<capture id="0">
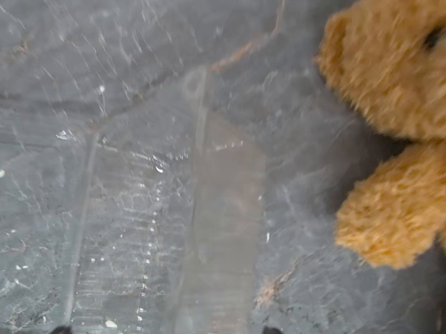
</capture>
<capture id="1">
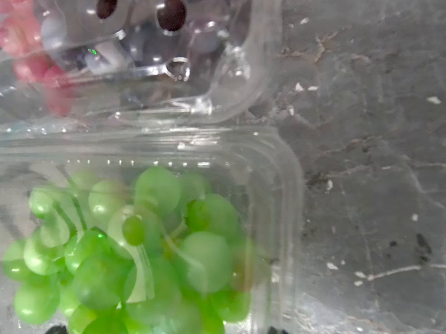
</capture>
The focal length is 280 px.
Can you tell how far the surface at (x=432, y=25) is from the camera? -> 0.13 m
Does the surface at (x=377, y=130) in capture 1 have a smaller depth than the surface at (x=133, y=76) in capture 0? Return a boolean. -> True
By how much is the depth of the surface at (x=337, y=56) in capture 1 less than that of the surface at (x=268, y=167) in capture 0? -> 0.10 m
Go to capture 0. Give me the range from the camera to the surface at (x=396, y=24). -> 0.19 m
